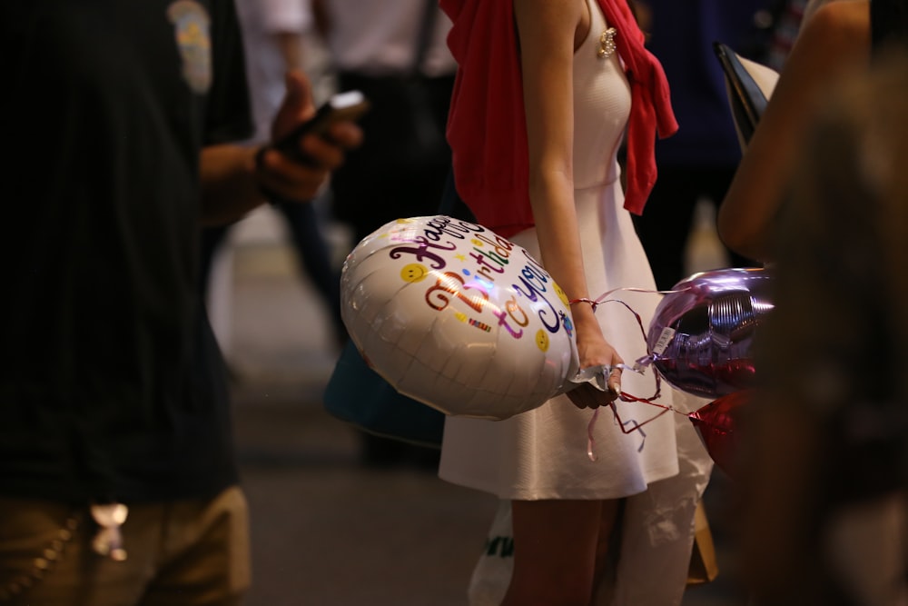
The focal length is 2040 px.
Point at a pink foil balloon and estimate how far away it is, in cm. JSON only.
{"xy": [709, 331], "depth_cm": 351.8}
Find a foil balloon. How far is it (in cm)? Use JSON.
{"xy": [458, 317], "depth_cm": 322.8}
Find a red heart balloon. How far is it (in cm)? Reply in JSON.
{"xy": [721, 427], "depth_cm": 345.6}
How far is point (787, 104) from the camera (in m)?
3.621
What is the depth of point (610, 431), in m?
3.647
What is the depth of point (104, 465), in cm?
371.3
